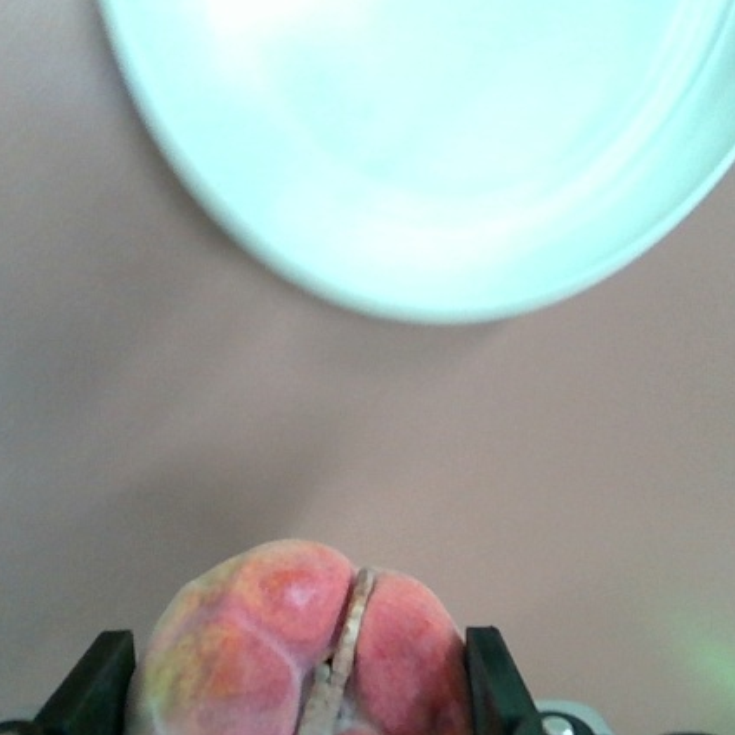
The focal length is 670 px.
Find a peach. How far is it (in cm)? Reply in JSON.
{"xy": [299, 689], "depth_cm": 11.8}
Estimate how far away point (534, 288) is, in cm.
24.3
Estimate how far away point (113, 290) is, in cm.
22.3
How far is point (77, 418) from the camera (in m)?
0.241
